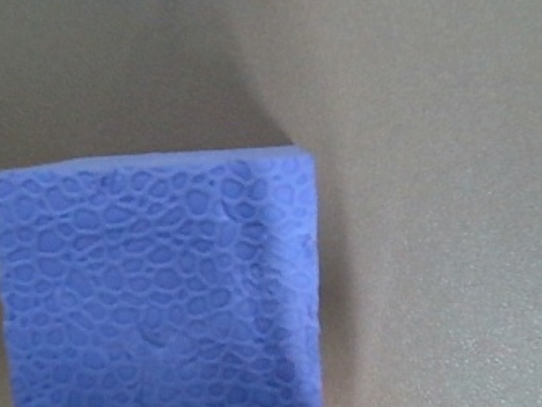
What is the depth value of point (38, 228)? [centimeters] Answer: 11.1 centimeters.
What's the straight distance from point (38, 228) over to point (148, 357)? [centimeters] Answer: 3.1 centimeters.
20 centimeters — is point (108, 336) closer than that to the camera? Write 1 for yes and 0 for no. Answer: 1
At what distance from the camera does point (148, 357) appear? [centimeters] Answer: 11.3 centimeters.
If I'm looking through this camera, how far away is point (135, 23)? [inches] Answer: 6.7 inches.
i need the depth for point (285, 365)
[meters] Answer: 0.114 meters.
